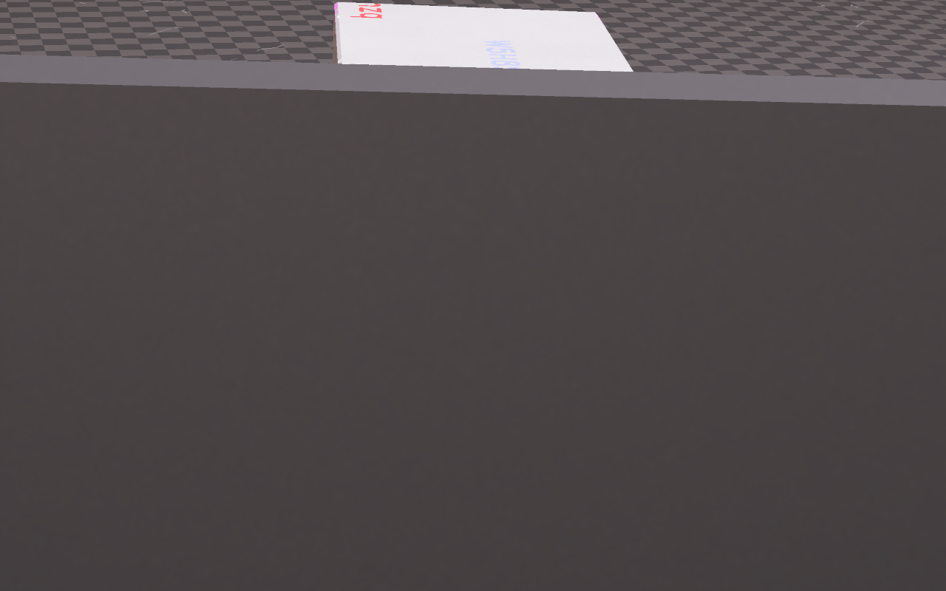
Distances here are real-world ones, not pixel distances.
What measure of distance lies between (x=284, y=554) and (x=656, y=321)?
49 mm

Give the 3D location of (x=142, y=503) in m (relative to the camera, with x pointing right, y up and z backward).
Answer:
(-0.036, -0.023, -0.204)

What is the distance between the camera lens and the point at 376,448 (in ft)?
0.67

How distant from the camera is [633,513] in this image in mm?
212

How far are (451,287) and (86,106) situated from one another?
1.66 inches

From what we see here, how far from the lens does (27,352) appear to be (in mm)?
196

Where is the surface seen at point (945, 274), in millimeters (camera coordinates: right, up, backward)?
(52, 2, -205)

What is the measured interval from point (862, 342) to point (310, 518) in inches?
2.53

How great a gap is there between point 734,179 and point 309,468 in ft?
0.18

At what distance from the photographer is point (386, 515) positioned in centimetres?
20.8

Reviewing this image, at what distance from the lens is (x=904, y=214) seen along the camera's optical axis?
20.2 cm

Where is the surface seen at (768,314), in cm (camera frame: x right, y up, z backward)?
(3.2, -0.2, -20.5)

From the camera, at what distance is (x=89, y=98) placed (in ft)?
0.61

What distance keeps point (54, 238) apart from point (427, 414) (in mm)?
44

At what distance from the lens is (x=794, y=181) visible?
199 millimetres

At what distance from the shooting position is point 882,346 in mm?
208

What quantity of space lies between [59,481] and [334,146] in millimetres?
48

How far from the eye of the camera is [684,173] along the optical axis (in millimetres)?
197
